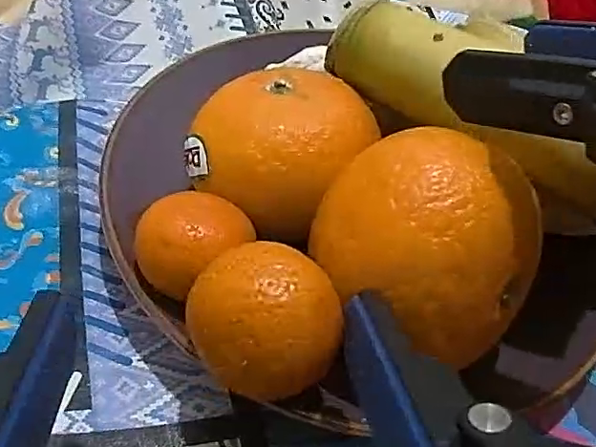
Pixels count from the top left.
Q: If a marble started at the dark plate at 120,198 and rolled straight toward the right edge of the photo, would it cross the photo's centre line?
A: Yes
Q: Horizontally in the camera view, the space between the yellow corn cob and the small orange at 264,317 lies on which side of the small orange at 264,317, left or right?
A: Right
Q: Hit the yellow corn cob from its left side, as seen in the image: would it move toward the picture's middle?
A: No
